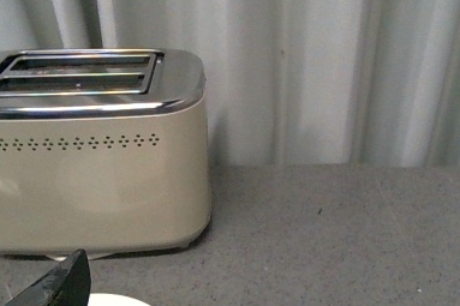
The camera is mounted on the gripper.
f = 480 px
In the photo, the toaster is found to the left of the gripper.
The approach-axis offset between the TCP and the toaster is 30 centimetres.
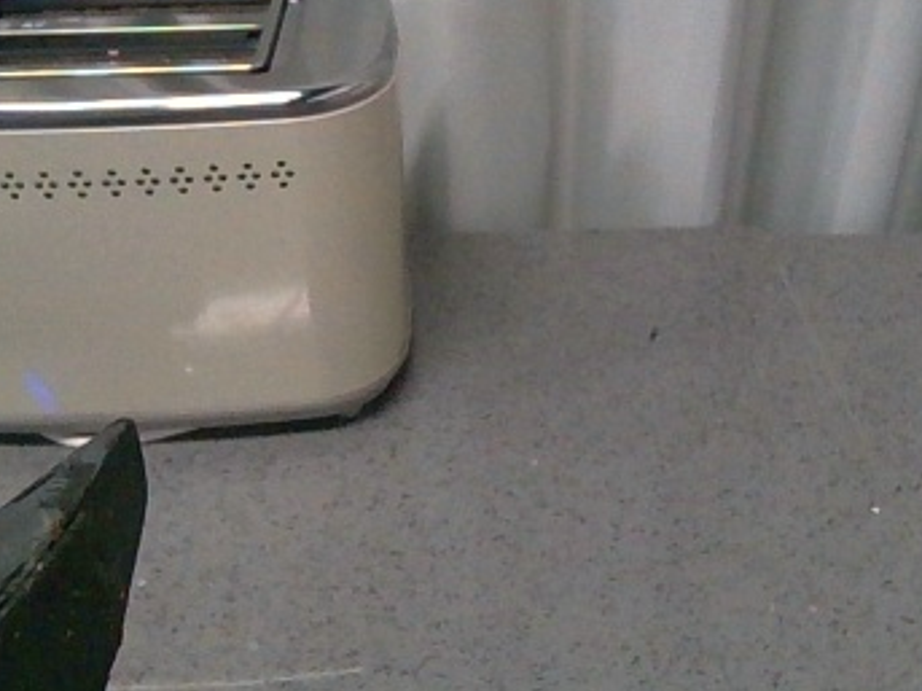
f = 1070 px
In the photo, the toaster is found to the left of the gripper.
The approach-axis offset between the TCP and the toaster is 30 centimetres.
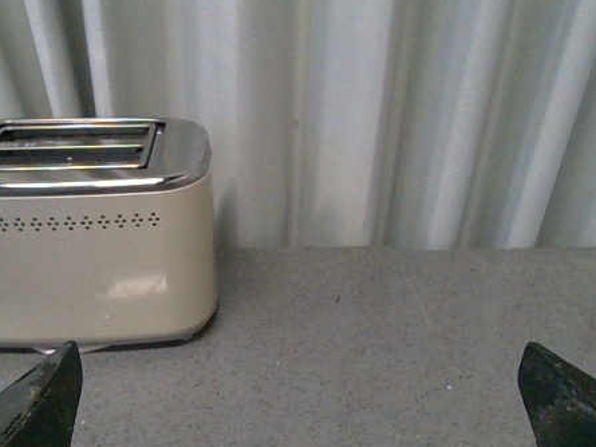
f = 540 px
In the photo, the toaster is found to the left of the gripper.
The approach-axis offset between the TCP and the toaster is 30 centimetres.
